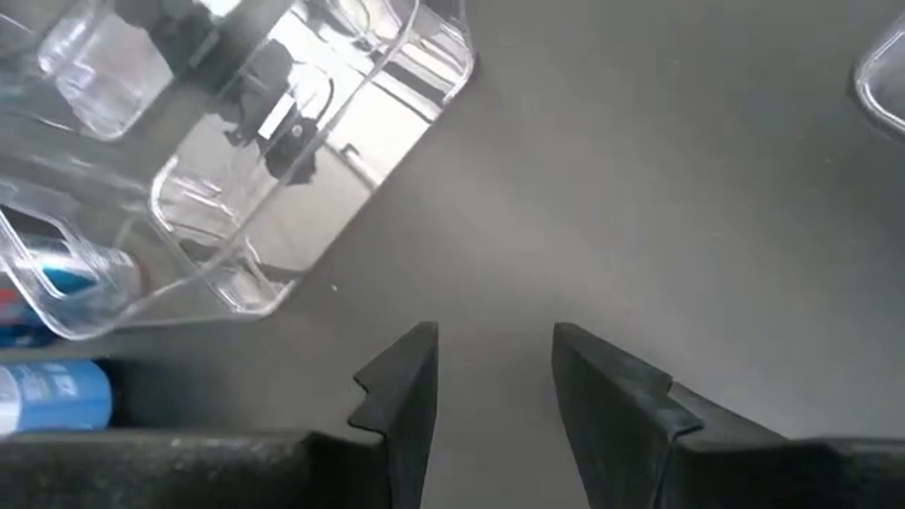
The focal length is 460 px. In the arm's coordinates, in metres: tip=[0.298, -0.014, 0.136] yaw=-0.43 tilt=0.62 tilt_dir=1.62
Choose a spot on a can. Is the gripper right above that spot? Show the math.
Can: at (54, 390)
Where the gripper would land: (557, 339)
Gap right in the picture ≈ -0.291 m
Gap up in the picture ≈ -0.033 m
Picture right, in the arm's axes = (cos(yaw), sin(yaw)) = (cos(-0.43), sin(-0.43)) = (0.909, -0.417)
Picture up, in the arm's axes = (-sin(yaw), cos(yaw)) = (0.417, 0.909)
Move = gap right × picture right + gap up × picture up = -0.291 × (0.909, -0.417) + (-0.033) × (0.417, 0.909) = (-0.278, 0.091) m
Goal = tip + move = (0.298, -0.014) + (-0.278, 0.091) = (0.020, 0.077) m
Distance to move = √((-0.278)² + 0.091²) = 0.293 m
Lined up (within 0.02 m)? 0.293 ≥ 0.02, so no
